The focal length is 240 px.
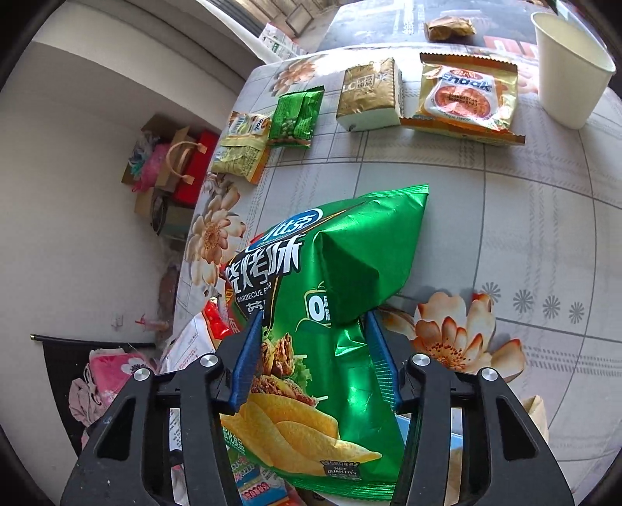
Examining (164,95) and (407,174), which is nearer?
(407,174)

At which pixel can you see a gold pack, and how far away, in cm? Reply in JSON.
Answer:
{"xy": [369, 93], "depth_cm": 15.1}

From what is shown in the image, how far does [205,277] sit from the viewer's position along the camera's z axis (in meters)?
0.255

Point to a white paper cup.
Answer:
[572, 70]

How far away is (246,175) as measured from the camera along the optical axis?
0.232m

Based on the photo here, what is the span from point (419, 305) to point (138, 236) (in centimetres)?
152.5

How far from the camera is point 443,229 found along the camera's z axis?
13.6 cm

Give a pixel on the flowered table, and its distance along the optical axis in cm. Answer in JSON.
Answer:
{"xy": [505, 234], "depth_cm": 11.3}

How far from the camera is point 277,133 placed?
20.4 cm

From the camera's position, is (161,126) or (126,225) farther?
(126,225)

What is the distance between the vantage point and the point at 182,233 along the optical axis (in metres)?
1.131

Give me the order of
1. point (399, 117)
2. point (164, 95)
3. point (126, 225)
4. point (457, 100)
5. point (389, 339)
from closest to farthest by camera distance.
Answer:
point (389, 339) → point (457, 100) → point (399, 117) → point (164, 95) → point (126, 225)

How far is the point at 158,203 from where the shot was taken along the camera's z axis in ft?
3.147

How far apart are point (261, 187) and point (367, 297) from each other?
0.559ft

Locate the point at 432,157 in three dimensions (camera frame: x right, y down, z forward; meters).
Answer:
(0.082, -0.070, 0.146)

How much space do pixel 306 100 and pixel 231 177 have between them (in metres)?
0.129

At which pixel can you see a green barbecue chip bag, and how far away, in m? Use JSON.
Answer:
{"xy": [350, 253], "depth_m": 0.105}

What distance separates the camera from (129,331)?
117.0 cm

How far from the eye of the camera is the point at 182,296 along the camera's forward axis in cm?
28.0

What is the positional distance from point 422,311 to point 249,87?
38.4 centimetres

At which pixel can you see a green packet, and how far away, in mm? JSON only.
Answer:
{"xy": [296, 113], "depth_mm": 195}

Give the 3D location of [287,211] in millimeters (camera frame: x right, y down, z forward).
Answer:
(-26, -38, 206)

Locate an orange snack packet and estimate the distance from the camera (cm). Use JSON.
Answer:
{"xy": [467, 97], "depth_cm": 11.2}
